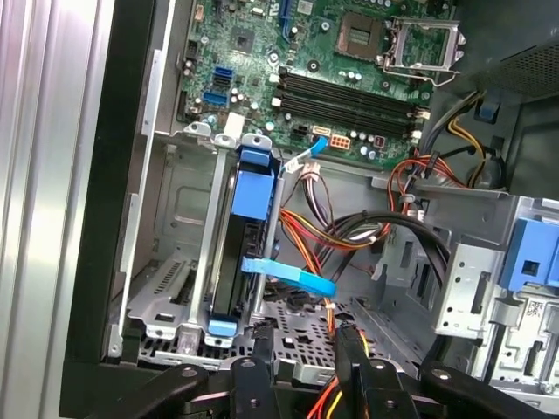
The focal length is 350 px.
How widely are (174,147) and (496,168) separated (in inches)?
13.41

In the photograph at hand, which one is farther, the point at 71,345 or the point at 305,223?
the point at 305,223

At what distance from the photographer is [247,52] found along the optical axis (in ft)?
1.06

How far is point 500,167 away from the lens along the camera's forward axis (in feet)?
1.22

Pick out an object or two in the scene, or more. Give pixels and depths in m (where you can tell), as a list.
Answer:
- flat blue cable (288, 276)
- disk (230, 279): 0.212 m
- metal drive cage (165, 262): 0.327 m

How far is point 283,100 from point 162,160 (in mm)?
129

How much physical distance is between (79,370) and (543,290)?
289 millimetres

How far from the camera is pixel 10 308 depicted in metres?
0.34

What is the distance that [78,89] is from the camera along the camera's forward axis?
1.075 ft

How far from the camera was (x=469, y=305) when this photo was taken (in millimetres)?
221

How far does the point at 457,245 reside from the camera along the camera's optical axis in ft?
0.71

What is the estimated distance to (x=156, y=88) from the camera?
0.18m

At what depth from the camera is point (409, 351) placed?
27.9 cm

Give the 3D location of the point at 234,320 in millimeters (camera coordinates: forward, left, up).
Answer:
(212, 28, -66)

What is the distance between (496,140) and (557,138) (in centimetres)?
5.9

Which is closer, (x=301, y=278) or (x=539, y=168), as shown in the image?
(x=301, y=278)

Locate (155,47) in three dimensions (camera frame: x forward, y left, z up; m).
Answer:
(0.176, 0.064, 0.085)

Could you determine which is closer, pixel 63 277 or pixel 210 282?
pixel 210 282
